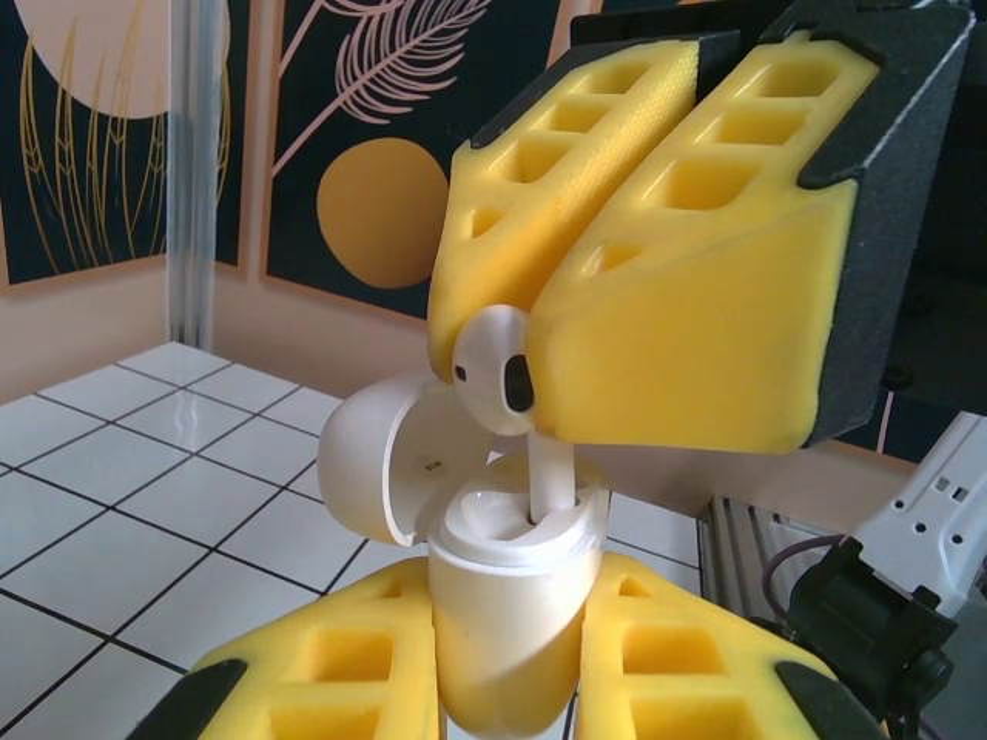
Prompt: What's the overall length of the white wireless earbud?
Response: 14 millimeters.

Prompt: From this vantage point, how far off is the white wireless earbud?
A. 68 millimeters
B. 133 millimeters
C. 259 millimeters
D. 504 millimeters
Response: A

